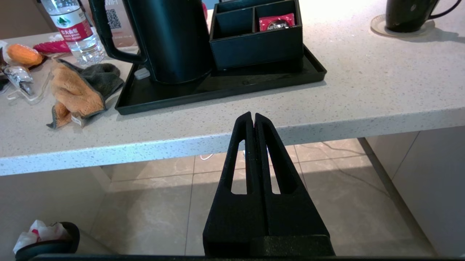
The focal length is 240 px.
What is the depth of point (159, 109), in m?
0.41
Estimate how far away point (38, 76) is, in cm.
56.9
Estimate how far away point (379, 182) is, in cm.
117.1
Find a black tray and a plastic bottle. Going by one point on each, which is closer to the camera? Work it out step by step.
Black tray: pixel (147, 95), depth ≈ 44.1 cm
Plastic bottle: pixel (65, 11), depth ≈ 50.4 cm
Compare the depths: 44.1 < 50.4
Closer: black tray
